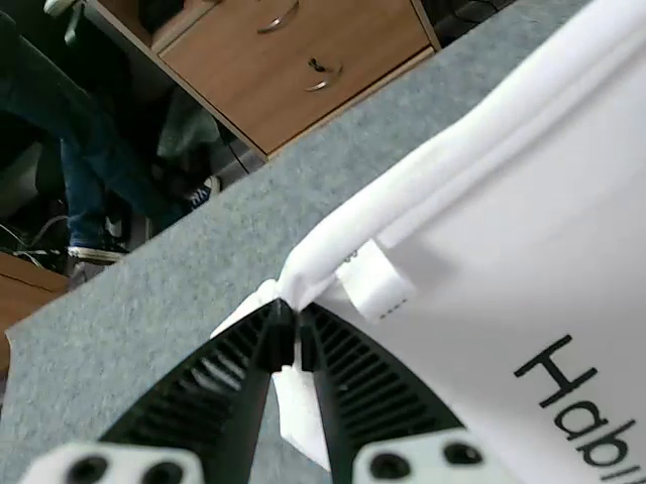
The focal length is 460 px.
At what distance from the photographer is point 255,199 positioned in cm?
41.2

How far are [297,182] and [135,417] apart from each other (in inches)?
12.12

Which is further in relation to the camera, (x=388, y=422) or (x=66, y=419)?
(x=66, y=419)

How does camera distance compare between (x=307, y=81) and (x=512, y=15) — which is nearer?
(x=512, y=15)

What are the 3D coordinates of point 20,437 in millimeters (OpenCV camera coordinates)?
(-330, 227, 521)

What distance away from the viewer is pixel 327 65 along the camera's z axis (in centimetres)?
102.3

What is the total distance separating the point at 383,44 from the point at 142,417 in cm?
102.7

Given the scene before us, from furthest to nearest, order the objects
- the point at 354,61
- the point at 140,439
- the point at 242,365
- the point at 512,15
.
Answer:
the point at 354,61 → the point at 512,15 → the point at 242,365 → the point at 140,439

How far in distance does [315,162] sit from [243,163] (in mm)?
1276

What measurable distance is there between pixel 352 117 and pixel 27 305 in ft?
6.376

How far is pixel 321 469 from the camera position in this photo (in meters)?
0.265

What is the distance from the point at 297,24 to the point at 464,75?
72.9 centimetres

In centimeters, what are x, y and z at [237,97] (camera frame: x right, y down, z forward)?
(-17.1, -33.1, 108.3)

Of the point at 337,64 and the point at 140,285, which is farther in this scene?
the point at 337,64

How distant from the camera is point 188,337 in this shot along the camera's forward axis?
39.5cm

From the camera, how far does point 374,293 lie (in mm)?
144

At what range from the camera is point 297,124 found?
1.157 metres

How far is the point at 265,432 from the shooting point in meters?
0.301

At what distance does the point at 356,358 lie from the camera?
0.348 ft

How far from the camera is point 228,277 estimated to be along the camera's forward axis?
1.283 ft

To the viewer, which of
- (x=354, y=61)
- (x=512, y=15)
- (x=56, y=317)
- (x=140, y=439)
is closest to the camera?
(x=140, y=439)

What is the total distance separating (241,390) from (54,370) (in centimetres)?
53.0

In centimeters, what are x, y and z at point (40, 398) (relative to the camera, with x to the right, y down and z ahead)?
(-30.8, 18.4, 52.6)
